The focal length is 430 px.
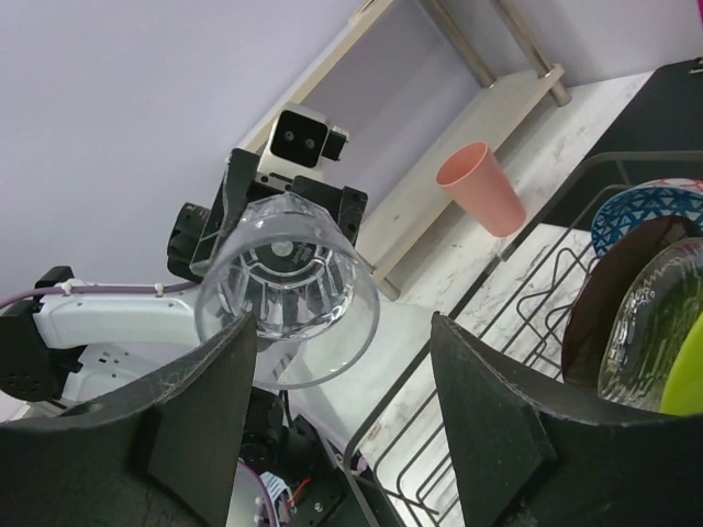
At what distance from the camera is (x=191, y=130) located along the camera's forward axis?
2.484 ft

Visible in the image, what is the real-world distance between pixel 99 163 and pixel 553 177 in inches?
29.02

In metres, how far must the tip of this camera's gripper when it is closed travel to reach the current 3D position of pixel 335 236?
0.06

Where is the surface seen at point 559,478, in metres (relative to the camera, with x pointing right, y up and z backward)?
(0.030, -0.030, -0.060)

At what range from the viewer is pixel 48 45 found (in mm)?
661

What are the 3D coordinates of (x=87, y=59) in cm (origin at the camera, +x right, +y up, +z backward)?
(-42.1, 32.9, -68.2)

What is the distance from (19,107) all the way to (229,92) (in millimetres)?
324

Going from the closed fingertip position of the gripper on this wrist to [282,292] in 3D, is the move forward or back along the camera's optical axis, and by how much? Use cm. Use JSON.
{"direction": "forward", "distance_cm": 8.3}

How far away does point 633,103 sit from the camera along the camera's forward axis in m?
0.62

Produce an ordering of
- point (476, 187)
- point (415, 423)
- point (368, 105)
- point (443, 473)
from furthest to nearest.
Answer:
point (368, 105) → point (476, 187) → point (415, 423) → point (443, 473)

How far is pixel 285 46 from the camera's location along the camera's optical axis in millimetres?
777

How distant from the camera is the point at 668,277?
267mm

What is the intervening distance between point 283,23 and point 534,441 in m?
0.85

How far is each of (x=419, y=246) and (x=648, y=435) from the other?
76.2cm

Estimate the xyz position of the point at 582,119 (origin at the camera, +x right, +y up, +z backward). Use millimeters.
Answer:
(376, 235, -686)

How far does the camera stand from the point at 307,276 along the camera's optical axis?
0.24 metres

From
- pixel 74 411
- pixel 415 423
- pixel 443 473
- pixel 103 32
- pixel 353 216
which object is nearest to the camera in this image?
pixel 74 411

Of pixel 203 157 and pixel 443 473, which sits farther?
pixel 203 157

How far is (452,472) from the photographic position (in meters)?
0.45

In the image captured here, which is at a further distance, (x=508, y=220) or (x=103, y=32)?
(x=103, y=32)

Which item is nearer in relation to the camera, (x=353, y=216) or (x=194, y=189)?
(x=353, y=216)

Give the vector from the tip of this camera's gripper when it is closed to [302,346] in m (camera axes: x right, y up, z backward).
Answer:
(-0.022, -0.020, -0.066)

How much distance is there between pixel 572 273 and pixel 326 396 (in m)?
0.41

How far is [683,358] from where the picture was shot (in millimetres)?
234

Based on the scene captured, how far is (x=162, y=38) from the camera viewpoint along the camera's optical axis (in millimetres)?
710

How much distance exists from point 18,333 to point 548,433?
506 millimetres

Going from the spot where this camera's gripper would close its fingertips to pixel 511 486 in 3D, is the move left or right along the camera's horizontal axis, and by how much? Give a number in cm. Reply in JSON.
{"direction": "right", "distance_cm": 3.1}
